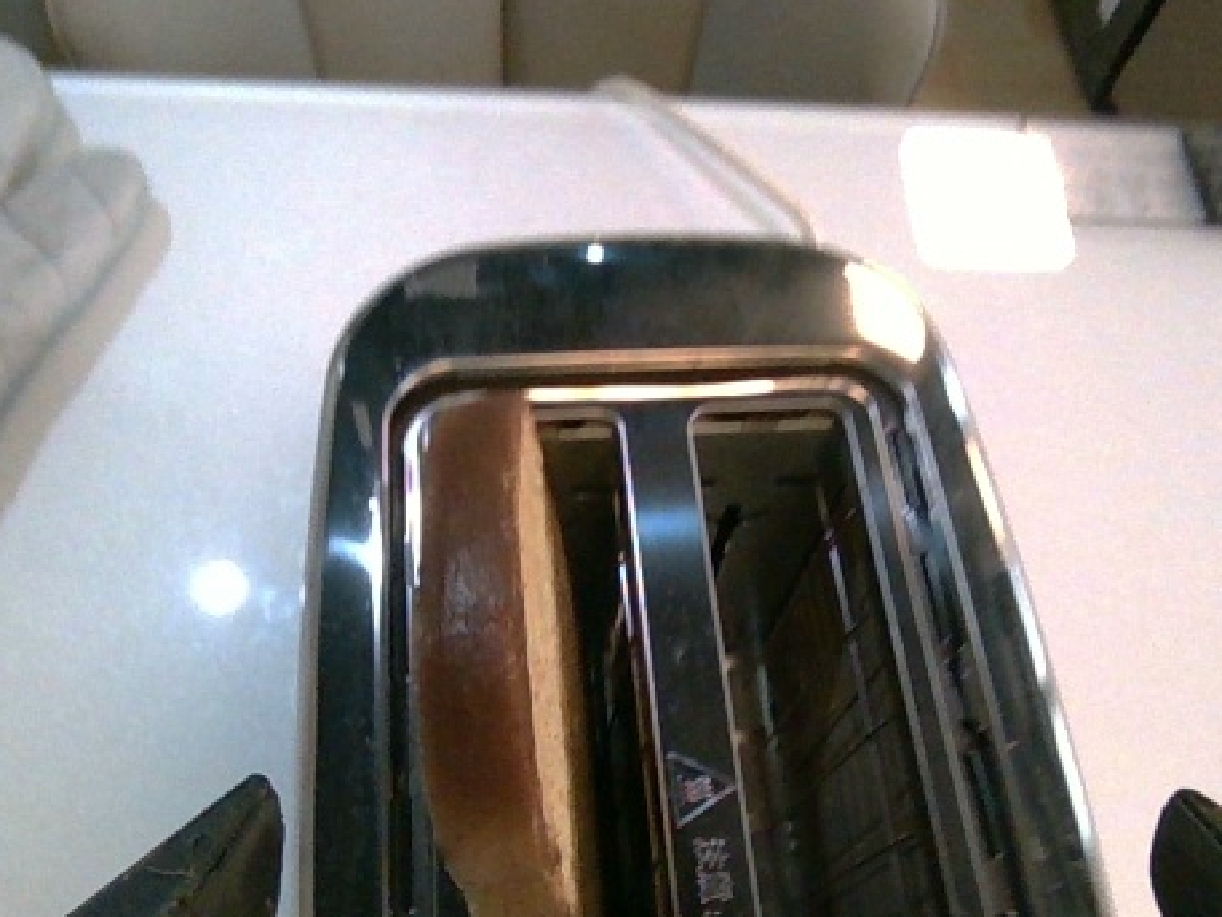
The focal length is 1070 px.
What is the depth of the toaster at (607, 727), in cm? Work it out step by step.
Real span ≈ 15.1 cm
Endpoints: (316, 727), (1062, 727)
Span in pixels = 1062 - 316 = 746 px
Depth = focal length * real span / span in pixels = 1070 * 15.1 / 746 = 21.7 cm
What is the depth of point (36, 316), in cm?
43.8
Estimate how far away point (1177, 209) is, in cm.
56.1
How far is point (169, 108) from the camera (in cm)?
53.5
